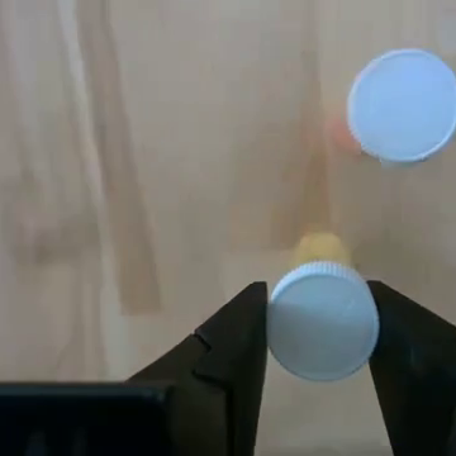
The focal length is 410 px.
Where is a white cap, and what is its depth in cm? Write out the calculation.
Location: (323, 312)
Endpoints: (323, 261), (323, 380)
Size in the image = 380 - 261 = 119 px
Actual size ~ 2.7 cm
Distance from the camera = focal length * actual size / size in the image = 410 * 2.7 / 119 = 9.3 cm
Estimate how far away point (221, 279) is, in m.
0.174
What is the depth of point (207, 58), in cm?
15.8
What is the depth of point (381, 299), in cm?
9.3
